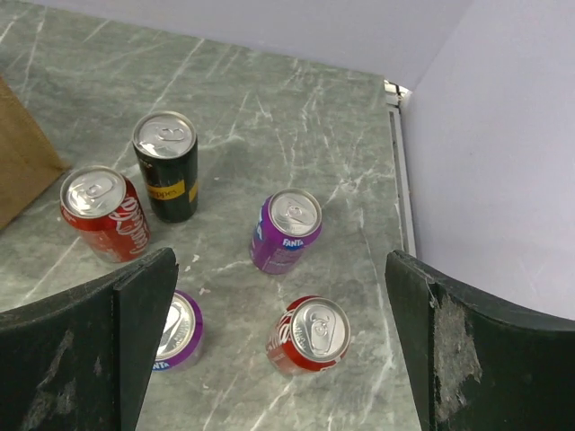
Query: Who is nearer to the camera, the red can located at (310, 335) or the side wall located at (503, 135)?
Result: The red can
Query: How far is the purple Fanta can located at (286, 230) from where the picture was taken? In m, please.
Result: Approximately 0.340 m
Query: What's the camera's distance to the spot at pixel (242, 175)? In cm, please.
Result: Approximately 48.9 cm
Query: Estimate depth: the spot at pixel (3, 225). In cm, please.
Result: Approximately 38.5 cm
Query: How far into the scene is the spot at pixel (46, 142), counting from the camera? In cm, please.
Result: Approximately 38.2 cm
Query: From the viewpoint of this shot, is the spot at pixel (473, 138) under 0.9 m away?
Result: Yes
